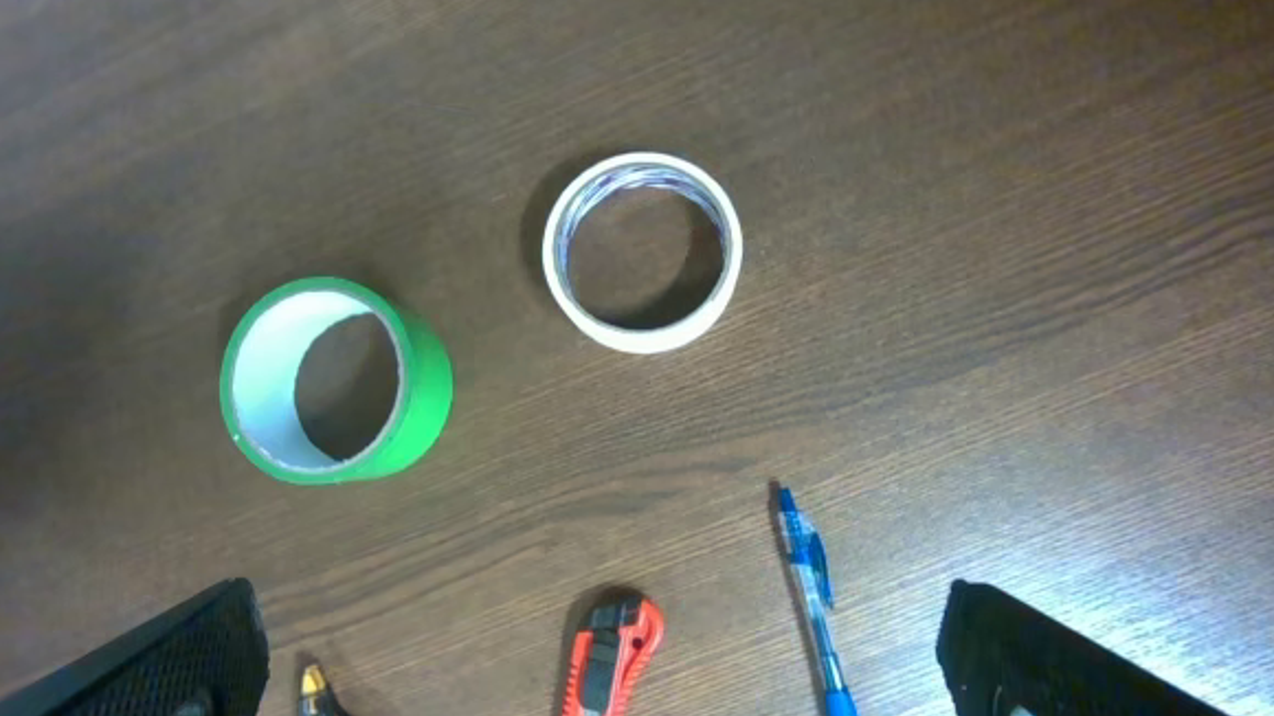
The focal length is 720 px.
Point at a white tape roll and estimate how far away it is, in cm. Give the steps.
Pixel: (642, 170)
Endpoints: (642, 152), (642, 352)
Apparent span = 352 − 152 = 200 px
Real span ≈ 9.3 cm
Depth = focal length × real span / apparent span = 720 × 9.3 / 200 = 33.5 cm
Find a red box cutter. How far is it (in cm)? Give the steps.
Pixel: (622, 633)
Endpoints: (569, 661), (632, 688)
Apparent span = √((632 − 569)² + (688 − 661)²) = 69 px
Real span ≈ 3.0 cm
Depth = focal length × real span / apparent span = 720 × 3.0 / 69 = 31.3 cm
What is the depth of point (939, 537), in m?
0.317
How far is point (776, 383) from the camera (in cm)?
33.4
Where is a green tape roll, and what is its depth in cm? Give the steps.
Pixel: (310, 304)
Endpoints: (220, 381), (451, 381)
Apparent span = 451 − 220 = 231 px
Real span ≈ 9.9 cm
Depth = focal length × real span / apparent span = 720 × 9.9 / 231 = 30.9 cm
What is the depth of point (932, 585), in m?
0.315
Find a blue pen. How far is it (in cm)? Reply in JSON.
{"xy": [798, 532], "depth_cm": 31.7}
